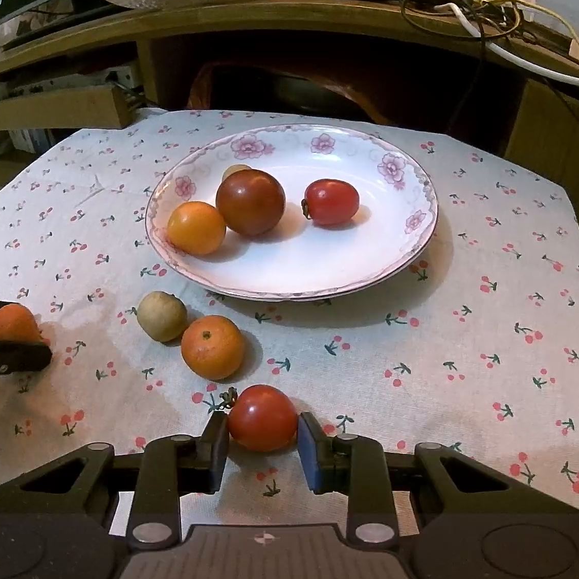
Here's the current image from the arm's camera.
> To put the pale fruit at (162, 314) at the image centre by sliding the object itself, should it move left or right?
Right
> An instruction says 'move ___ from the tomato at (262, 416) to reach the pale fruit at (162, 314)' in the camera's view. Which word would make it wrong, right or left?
Right
